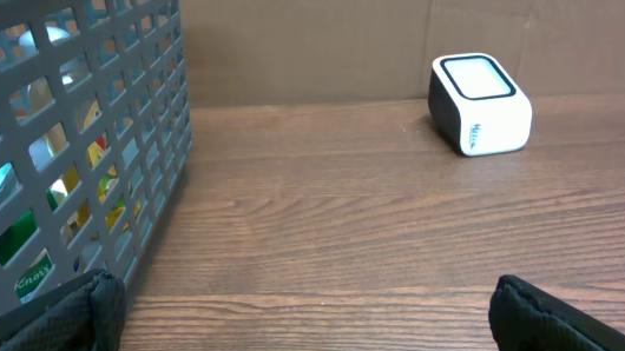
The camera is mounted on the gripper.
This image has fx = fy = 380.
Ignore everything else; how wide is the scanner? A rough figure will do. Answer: Approximately 5 inches.
